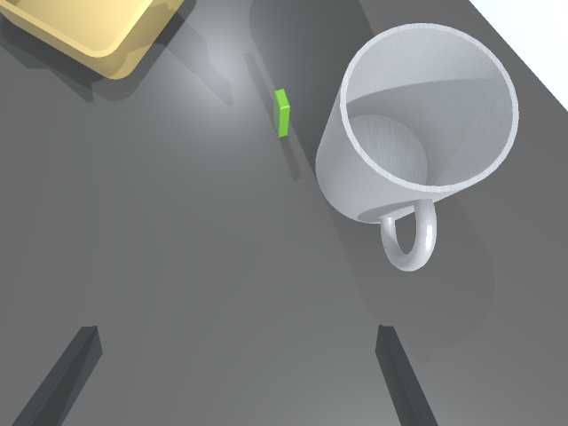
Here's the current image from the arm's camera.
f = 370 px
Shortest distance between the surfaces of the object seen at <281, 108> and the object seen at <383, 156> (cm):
2.7 cm
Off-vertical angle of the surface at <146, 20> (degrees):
0°
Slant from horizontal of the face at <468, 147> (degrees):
90°
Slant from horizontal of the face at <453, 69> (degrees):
90°
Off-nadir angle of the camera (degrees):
10°
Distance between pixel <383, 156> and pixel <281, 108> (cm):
9.5 cm
